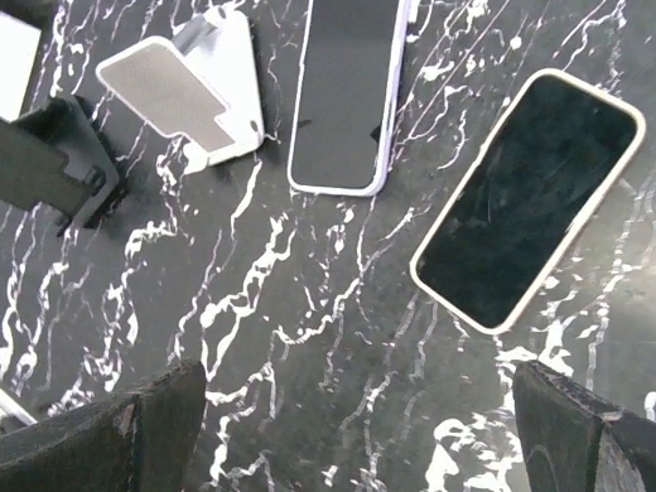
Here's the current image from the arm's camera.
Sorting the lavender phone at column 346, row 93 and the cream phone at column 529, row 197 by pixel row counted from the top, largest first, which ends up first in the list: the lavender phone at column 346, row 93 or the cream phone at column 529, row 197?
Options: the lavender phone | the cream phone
the cream phone

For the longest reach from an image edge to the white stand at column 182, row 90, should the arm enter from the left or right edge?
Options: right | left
right

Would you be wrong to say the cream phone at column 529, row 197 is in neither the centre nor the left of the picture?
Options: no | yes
no

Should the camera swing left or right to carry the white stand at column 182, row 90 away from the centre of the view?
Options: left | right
right

